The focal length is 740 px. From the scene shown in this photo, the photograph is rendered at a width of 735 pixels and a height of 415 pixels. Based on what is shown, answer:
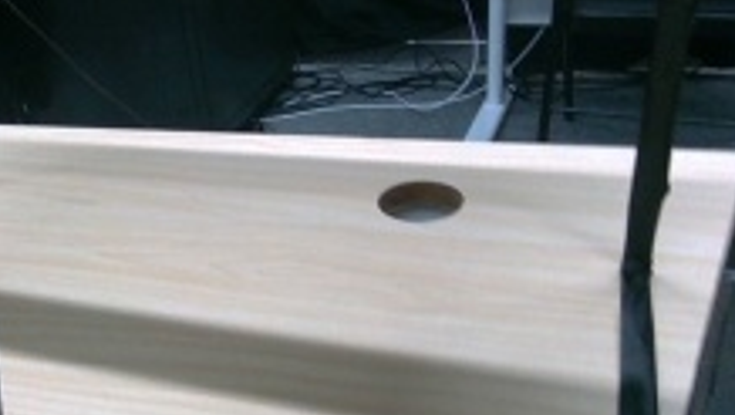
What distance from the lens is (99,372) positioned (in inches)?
12.50

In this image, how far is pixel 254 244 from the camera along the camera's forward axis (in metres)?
0.408

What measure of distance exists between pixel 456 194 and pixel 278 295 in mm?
138

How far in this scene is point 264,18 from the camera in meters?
2.104

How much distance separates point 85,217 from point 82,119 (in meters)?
1.466

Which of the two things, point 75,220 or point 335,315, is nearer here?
point 335,315

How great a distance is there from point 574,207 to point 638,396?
0.152m

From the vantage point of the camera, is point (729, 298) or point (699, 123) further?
point (699, 123)

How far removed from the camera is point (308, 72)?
7.916 feet

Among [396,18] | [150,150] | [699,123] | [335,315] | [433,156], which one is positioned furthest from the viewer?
[396,18]

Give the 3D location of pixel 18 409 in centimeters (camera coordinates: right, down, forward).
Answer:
(-15.1, 8.8, 29.8)

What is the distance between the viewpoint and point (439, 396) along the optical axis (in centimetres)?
29.9

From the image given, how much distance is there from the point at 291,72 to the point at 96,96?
75.6cm

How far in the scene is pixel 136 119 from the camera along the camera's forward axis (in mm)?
1817

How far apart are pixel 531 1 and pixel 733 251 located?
1.921 meters

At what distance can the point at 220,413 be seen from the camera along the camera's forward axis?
0.963 ft

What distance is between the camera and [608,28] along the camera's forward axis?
4.881ft

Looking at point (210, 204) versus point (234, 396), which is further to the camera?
point (210, 204)

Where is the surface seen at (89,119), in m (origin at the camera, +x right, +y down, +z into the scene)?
(-0.704, -0.223, 1.790)

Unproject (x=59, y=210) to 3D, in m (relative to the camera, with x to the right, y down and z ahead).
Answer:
(-0.201, 0.002, 0.456)

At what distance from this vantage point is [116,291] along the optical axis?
0.374 m

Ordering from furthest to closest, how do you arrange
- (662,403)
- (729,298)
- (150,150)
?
(150,150)
(662,403)
(729,298)

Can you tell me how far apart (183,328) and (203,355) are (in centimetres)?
2.4
